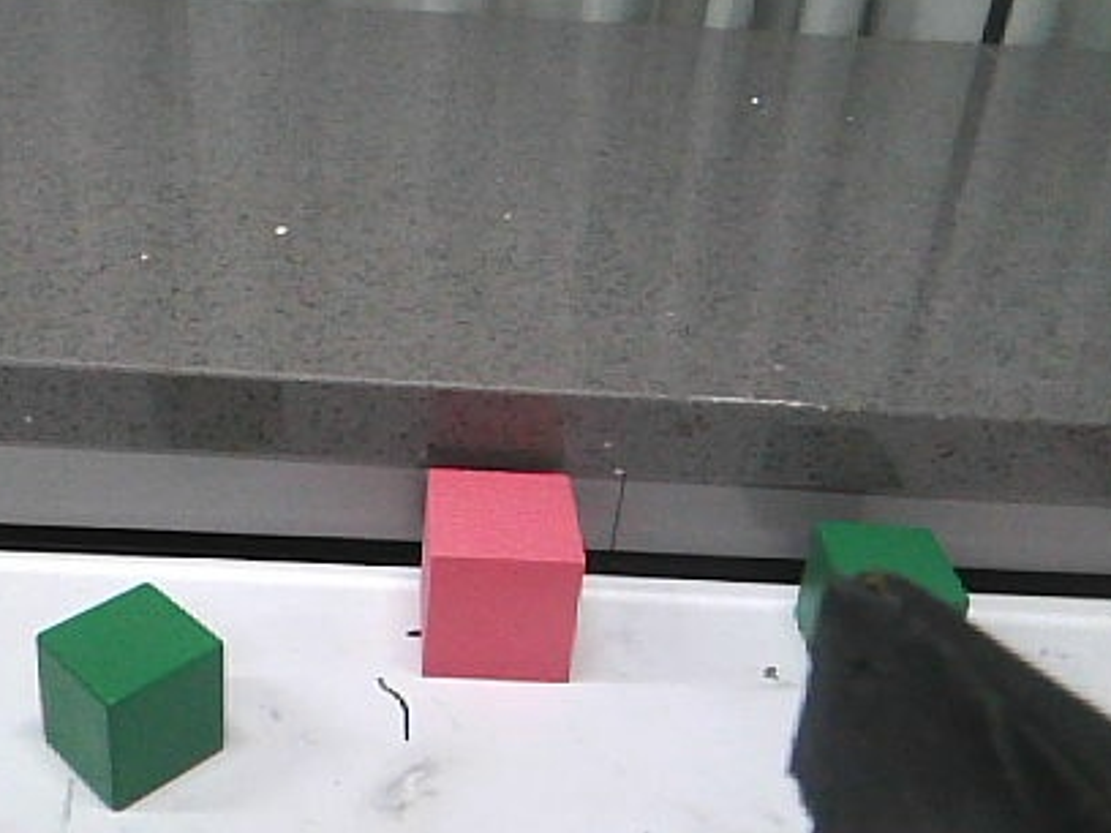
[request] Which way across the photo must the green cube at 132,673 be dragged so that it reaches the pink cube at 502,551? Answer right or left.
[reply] right
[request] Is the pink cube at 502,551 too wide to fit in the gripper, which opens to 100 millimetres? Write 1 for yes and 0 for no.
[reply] 0
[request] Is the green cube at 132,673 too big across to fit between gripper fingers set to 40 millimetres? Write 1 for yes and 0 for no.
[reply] 1
